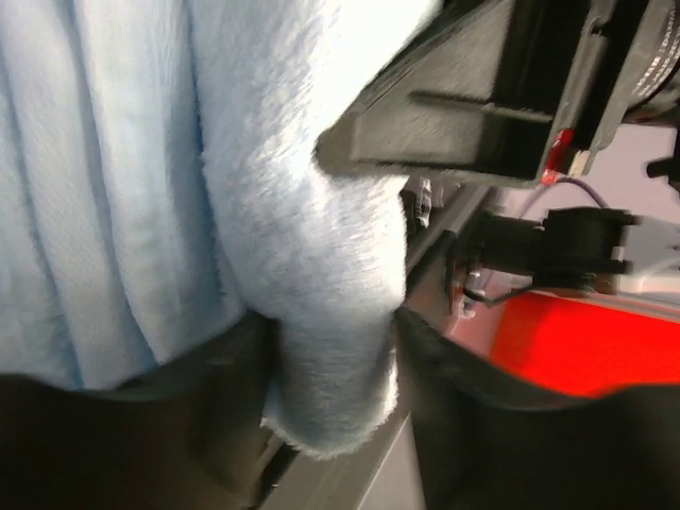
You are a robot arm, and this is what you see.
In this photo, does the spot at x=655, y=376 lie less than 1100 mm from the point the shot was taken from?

yes

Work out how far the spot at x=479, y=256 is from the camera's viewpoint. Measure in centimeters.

approximately 44.6 cm

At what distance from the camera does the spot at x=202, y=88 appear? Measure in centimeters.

approximately 11.3 cm

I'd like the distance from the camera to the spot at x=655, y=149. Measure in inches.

approximately 24.3 in

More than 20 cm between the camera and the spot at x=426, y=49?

no

